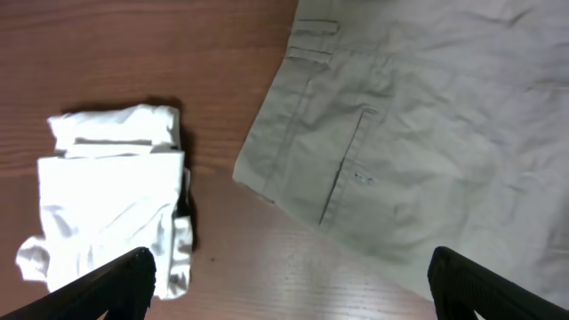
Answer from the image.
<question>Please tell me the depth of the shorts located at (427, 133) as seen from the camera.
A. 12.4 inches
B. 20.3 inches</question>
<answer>A</answer>
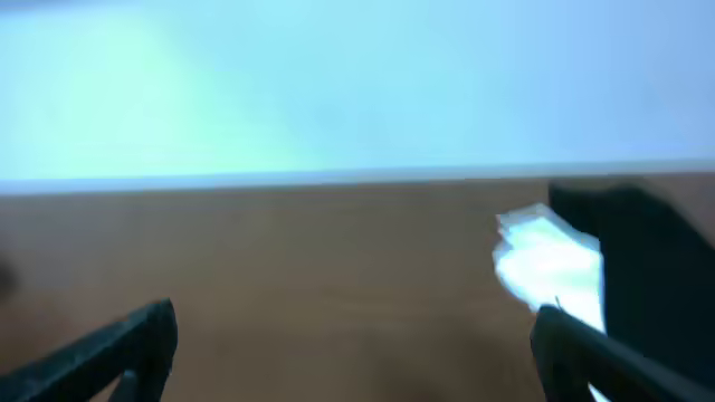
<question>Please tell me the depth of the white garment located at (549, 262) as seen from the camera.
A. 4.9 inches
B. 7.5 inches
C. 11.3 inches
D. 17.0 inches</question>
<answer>D</answer>
